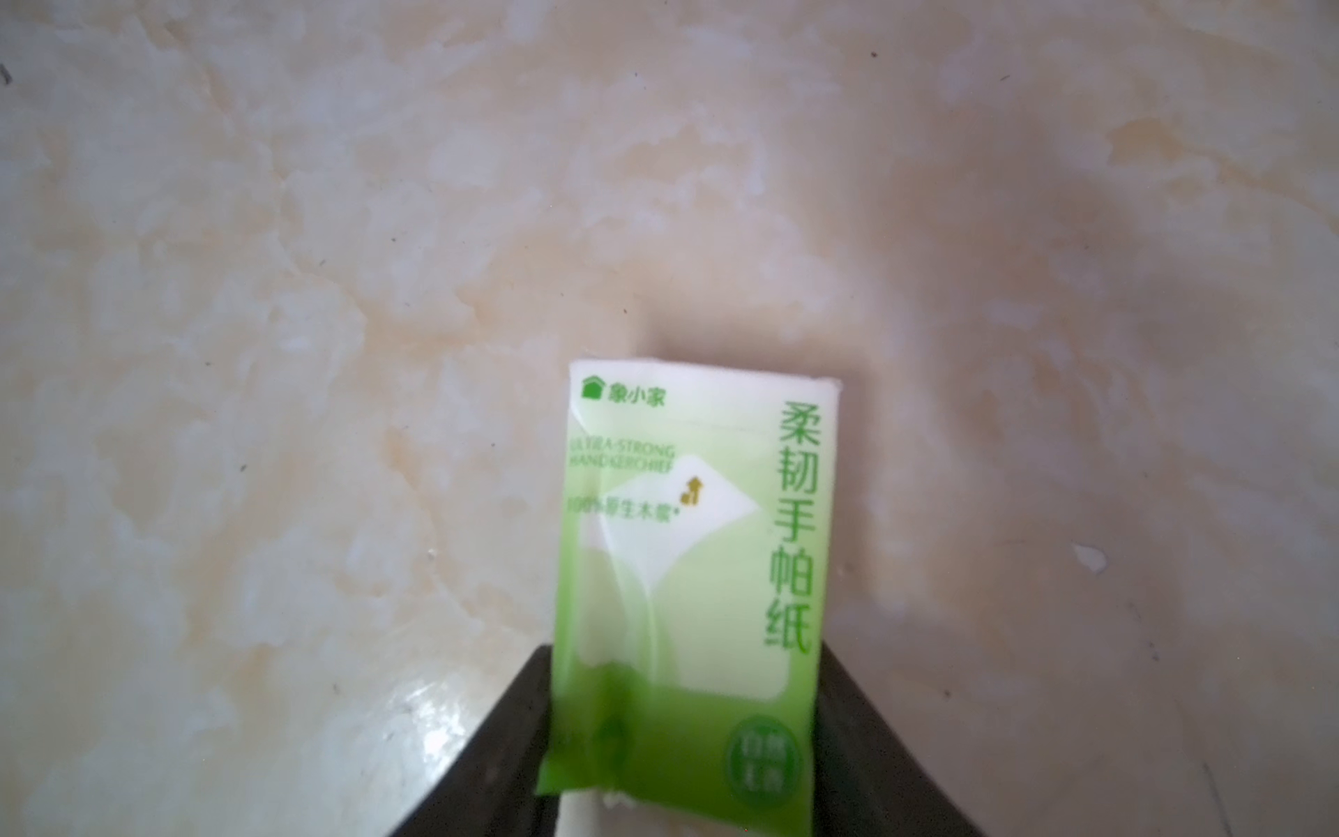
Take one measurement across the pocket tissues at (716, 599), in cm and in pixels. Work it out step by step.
Real size: about 4.3 cm
Edge pixels: (558, 586), (824, 608)
Size in the image = sqrt((824 - 558)^2 + (608 - 586)^2) = 267 px
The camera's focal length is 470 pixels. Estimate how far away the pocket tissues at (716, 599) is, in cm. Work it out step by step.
Distance = focal length * real size / size in the image = 470 * 4.3 / 267 = 7.6 cm
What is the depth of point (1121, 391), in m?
0.112
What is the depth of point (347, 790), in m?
0.101
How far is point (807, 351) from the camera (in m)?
0.119
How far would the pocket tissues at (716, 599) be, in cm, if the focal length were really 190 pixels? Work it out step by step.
Distance = focal length * real size / size in the image = 190 * 4.3 / 267 = 3.1 cm
